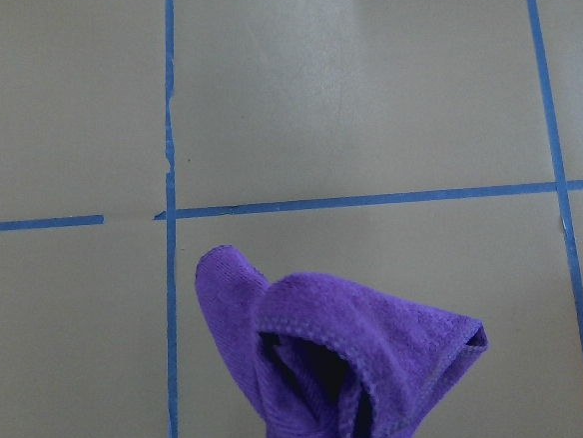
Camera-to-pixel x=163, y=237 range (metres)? 0.480
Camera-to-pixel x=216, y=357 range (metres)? 0.456
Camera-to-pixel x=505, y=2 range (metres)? 0.504
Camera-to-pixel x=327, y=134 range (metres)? 0.489
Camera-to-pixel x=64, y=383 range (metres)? 0.460
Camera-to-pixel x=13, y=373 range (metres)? 0.464
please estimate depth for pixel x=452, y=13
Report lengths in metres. 0.505
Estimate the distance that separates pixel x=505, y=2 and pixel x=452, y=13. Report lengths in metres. 0.058
